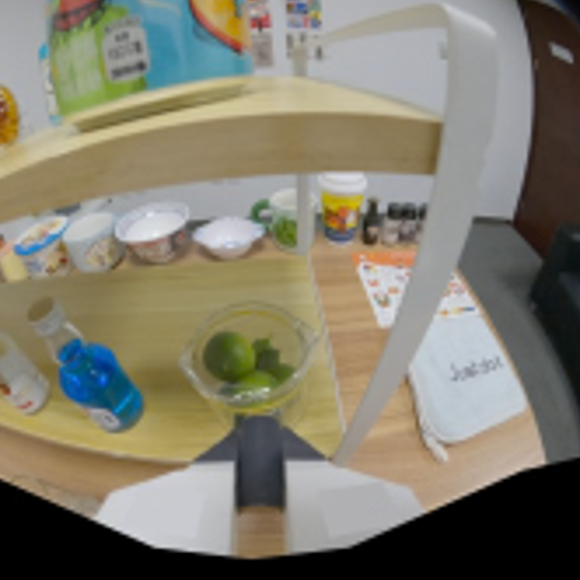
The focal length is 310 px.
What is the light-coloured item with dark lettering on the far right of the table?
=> A pale fabric pouch
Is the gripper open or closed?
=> The gripper looks closed, with its dark fingertips together at the rim of the clear container.
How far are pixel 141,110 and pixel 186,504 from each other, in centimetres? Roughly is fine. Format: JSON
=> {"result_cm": 10}
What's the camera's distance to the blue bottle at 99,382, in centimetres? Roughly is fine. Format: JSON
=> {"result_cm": 13}
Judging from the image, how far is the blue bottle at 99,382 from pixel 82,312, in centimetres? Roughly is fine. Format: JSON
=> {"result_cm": 15}
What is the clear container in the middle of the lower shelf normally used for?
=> Holding or pouring liquids or food
